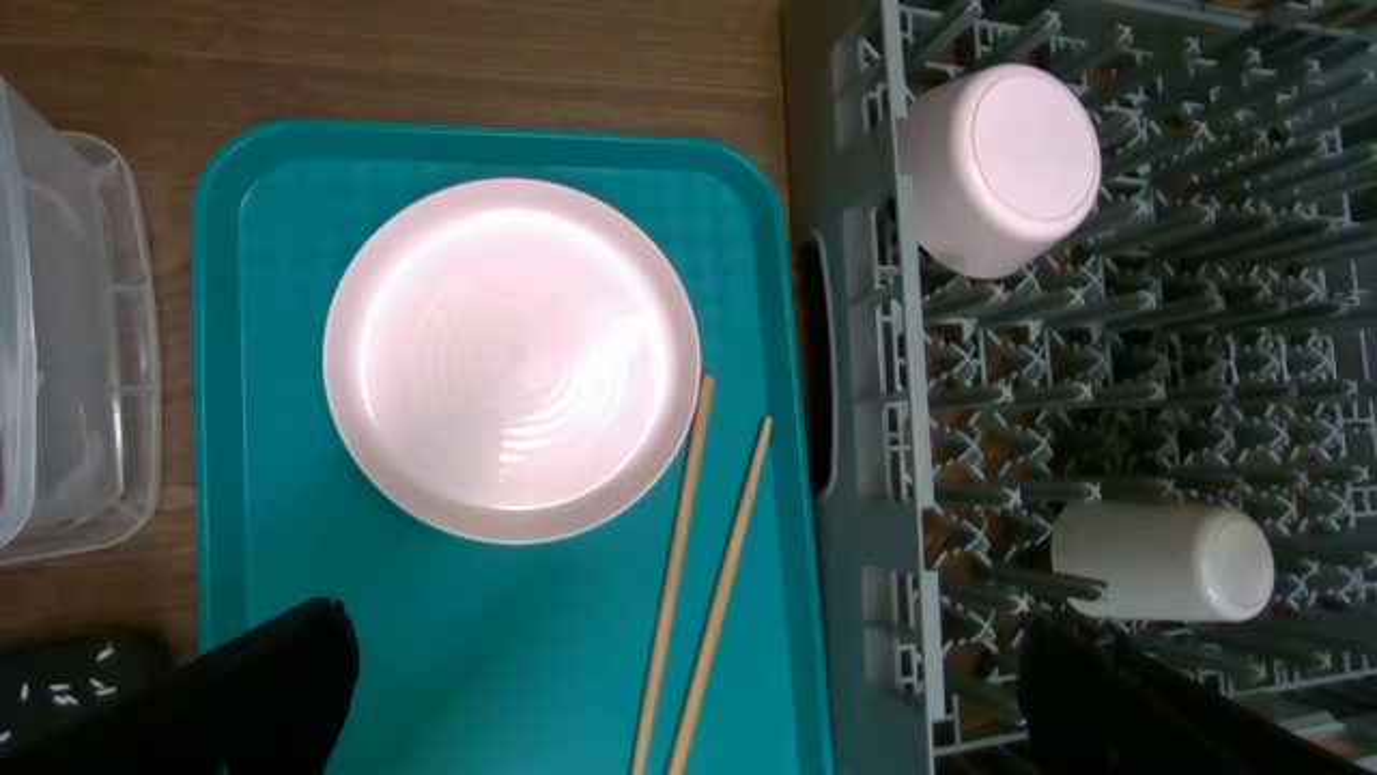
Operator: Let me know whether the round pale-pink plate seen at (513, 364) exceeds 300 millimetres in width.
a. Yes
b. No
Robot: b
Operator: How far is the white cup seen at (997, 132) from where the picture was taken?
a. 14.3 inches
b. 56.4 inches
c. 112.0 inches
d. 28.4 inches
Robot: a
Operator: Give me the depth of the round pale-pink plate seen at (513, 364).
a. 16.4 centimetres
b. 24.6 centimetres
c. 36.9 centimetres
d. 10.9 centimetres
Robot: c
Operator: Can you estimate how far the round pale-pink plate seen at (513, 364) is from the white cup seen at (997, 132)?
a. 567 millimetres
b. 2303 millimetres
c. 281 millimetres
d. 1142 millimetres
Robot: c
